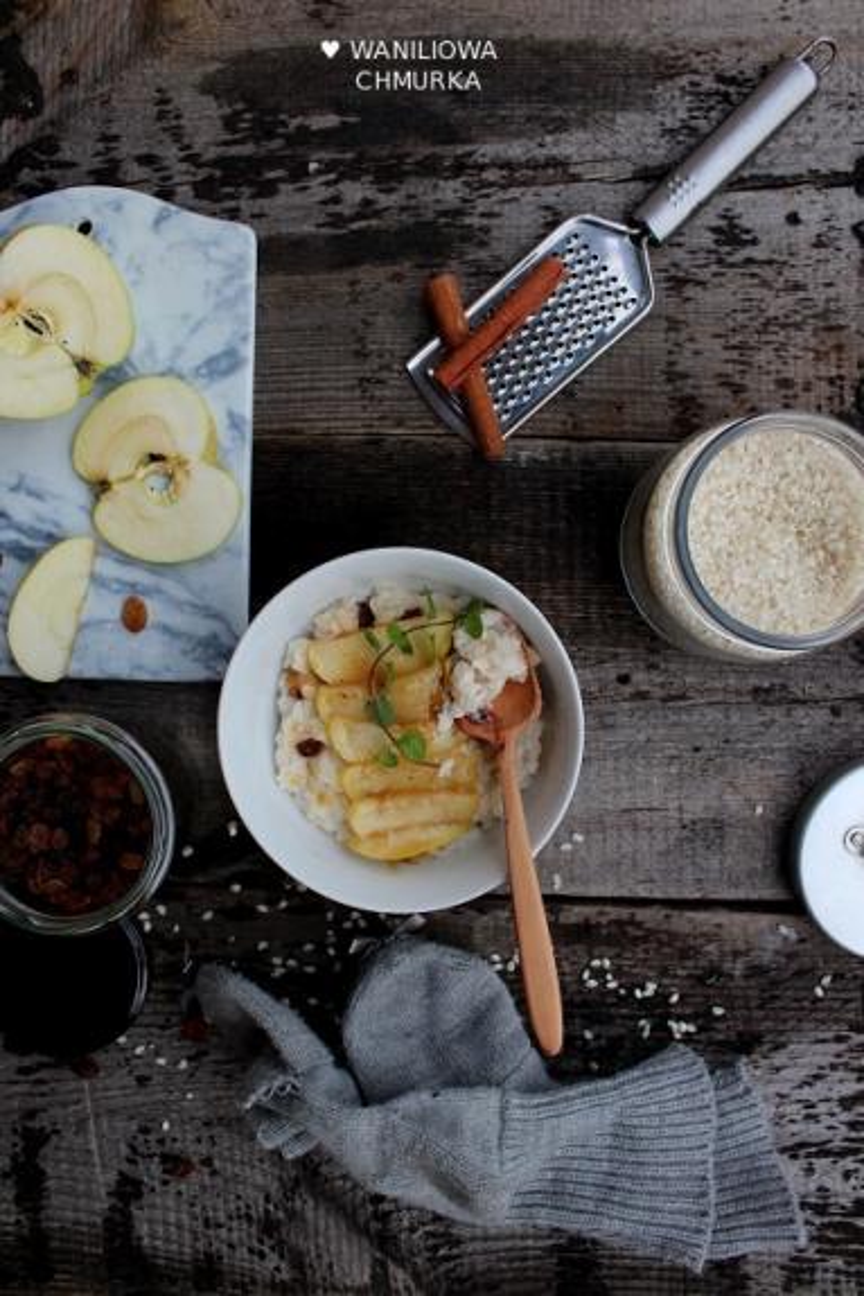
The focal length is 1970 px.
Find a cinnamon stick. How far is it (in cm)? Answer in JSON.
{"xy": [474, 380], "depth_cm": 82.6}
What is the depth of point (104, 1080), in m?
0.855
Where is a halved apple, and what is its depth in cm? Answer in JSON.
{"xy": [156, 470], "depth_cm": 83.4}
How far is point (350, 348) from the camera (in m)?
0.846
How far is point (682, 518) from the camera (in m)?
0.770
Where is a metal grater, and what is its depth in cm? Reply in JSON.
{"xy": [612, 263], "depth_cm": 83.7}
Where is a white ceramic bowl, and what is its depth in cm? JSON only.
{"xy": [287, 811], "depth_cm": 80.7}
